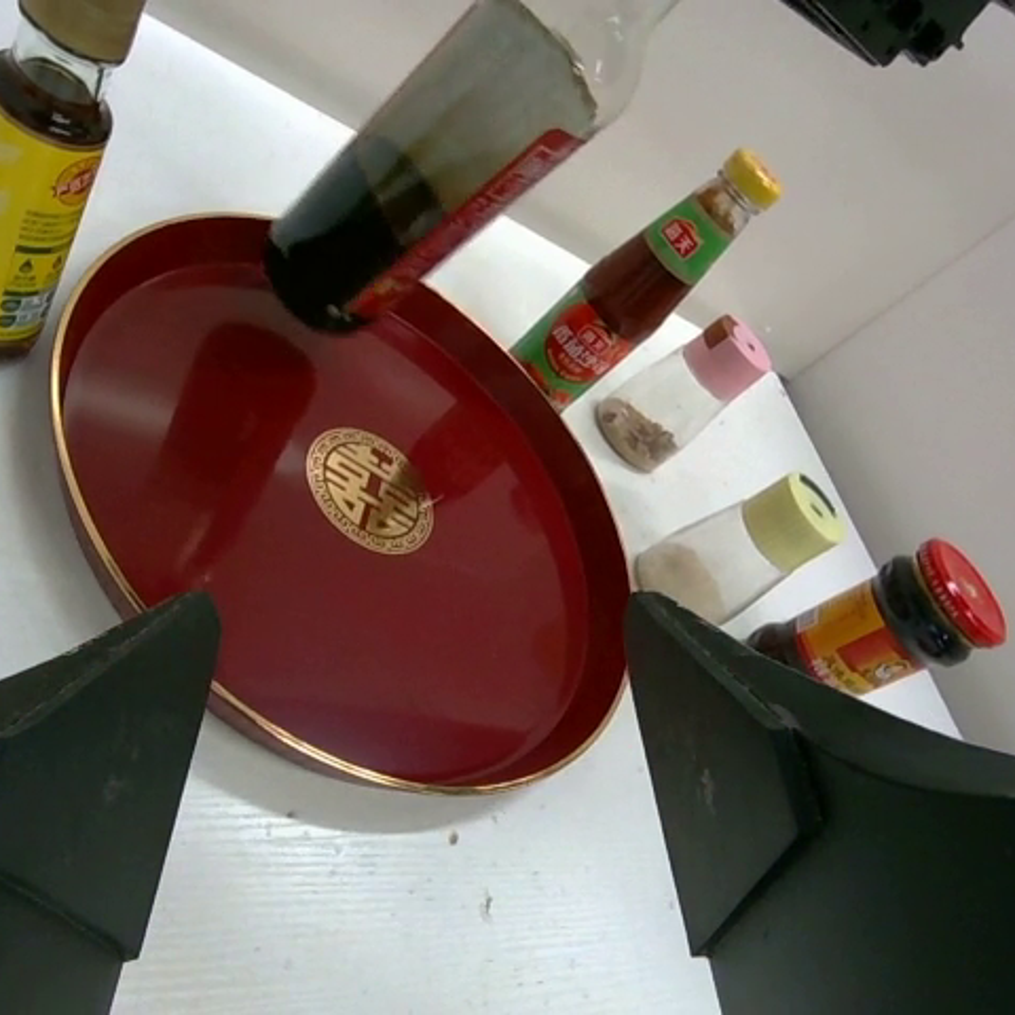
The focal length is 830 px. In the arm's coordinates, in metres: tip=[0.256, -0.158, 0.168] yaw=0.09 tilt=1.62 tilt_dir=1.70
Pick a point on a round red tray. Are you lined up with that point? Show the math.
Round red tray: pixel (481, 635)
Spot straight below the gripper: (106, 863)
Error right in the image: about 0.139 m
Error up in the image: about 0.134 m
Image right, in the arm's axes = (cos(yaw), sin(yaw)) = (cos(0.09), sin(0.09)) = (0.996, 0.090)
Image up, in the arm's axes = (-sin(yaw), cos(yaw)) = (-0.090, 0.996)
Move = error right * image right + error up * image up = 0.139 * (0.996, 0.090) + 0.134 * (-0.090, 0.996) = (0.126, 0.146) m
Target = tip + move = (0.256, -0.158) + (0.126, 0.146) = (0.382, -0.012) m
Length of the move = sqrt(0.126^2 + 0.146^2) = 0.193 m
Lined up (within 0.02 m)? 0.193 >= 0.02, so no
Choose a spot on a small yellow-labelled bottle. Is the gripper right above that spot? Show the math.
Small yellow-labelled bottle: pixel (5, 180)
Spot straight below the gripper: (106, 863)
Error right in the image: about -0.108 m
Error up in the image: about 0.154 m
Image right, in the arm's axes = (cos(yaw), sin(yaw)) = (cos(0.09), sin(0.09)) = (0.996, 0.090)
Image up, in the arm's axes = (-sin(yaw), cos(yaw)) = (-0.090, 0.996)
Move = error right * image right + error up * image up = -0.108 * (0.996, 0.090) + 0.154 * (-0.090, 0.996) = (-0.121, 0.144) m
Target = tip + move = (0.256, -0.158) + (-0.121, 0.144) = (0.135, -0.014) m
Length of the move = sqrt((-0.121)^2 + 0.144^2) = 0.188 m
Lined up (within 0.02 m)? 0.188 >= 0.02, so no
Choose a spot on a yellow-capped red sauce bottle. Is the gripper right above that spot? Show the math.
Yellow-capped red sauce bottle: pixel (639, 286)
Spot straight below the gripper: (106, 863)
Error right in the image: about 0.165 m
Error up in the image: about 0.313 m
Image right, in the arm's axes = (cos(yaw), sin(yaw)) = (cos(0.09), sin(0.09)) = (0.996, 0.090)
Image up, in the arm's axes = (-sin(yaw), cos(yaw)) = (-0.090, 0.996)
Move = error right * image right + error up * image up = 0.165 * (0.996, 0.090) + 0.313 * (-0.090, 0.996) = (0.136, 0.327) m
Target = tip + move = (0.256, -0.158) + (0.136, 0.327) = (0.392, 0.169) m
Length of the move = sqrt(0.136^2 + 0.327^2) = 0.354 m
Lined up (within 0.02 m)? 0.354 >= 0.02, so no
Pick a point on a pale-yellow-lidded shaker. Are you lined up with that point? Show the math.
Pale-yellow-lidded shaker: pixel (745, 548)
Spot straight below the gripper: (106, 863)
Error right in the image: about 0.272 m
Error up in the image: about 0.208 m
Image right, in the arm's axes = (cos(yaw), sin(yaw)) = (cos(0.09), sin(0.09)) = (0.996, 0.090)
Image up, in the arm's axes = (-sin(yaw), cos(yaw)) = (-0.090, 0.996)
Move = error right * image right + error up * image up = 0.272 * (0.996, 0.090) + 0.208 * (-0.090, 0.996) = (0.252, 0.232) m
Target = tip + move = (0.256, -0.158) + (0.252, 0.232) = (0.508, 0.074) m
Length of the move = sqrt(0.252^2 + 0.232^2) = 0.343 m
Lined up (within 0.02 m)? 0.343 >= 0.02, so no
